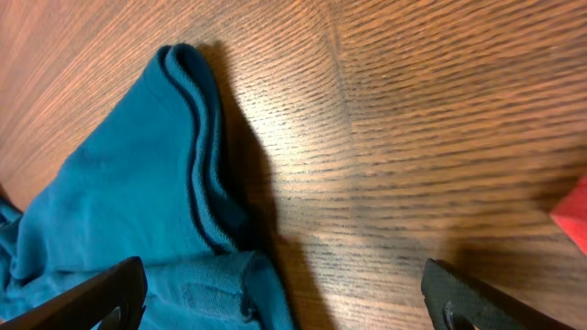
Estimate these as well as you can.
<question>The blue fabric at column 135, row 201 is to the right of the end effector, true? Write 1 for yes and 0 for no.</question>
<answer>0</answer>
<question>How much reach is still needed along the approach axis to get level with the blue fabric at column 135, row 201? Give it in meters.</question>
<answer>Approx. 0.094 m</answer>
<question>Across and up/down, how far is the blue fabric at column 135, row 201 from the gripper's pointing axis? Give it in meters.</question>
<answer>Left: 0.102 m / down: 0.031 m</answer>
